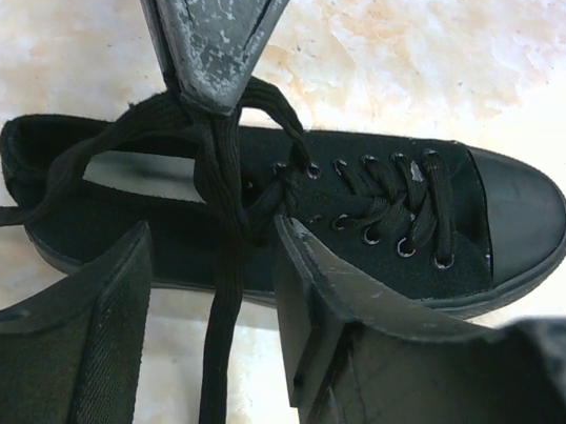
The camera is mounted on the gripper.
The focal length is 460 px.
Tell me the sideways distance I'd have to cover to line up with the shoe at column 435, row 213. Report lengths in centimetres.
Right by 9.4 centimeters.
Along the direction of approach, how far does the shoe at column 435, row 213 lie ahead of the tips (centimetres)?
Approximately 3.2 centimeters.
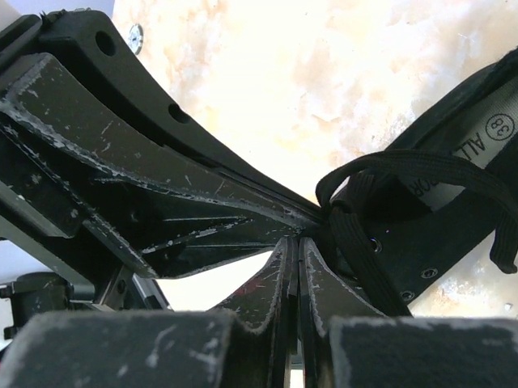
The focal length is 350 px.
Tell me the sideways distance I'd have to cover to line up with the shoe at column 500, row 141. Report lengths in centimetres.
Right by 9.3 centimeters.
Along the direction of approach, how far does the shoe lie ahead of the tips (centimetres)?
Approximately 4.1 centimeters.
